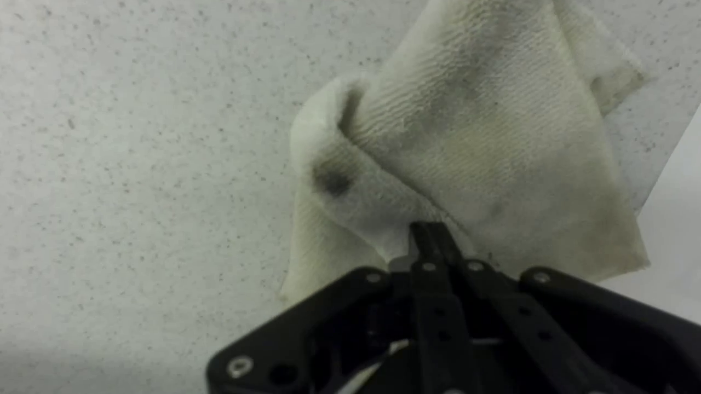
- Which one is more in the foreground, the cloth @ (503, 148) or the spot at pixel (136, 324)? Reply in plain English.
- From the camera's viewpoint, the closer of the cloth @ (503, 148) and the spot at pixel (136, 324) is the cloth @ (503, 148).
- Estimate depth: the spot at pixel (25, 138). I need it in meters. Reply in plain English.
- In this image, the depth of the spot at pixel (25, 138) is roughly 0.174 m.
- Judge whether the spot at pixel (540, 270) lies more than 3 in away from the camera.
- yep
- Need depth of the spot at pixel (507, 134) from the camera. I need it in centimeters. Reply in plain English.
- The camera is separated from the spot at pixel (507, 134) by 16.5 cm.
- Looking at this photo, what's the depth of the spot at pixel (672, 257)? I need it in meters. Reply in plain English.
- The camera sees the spot at pixel (672, 257) at a depth of 0.211 m.
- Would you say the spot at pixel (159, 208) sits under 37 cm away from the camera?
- yep
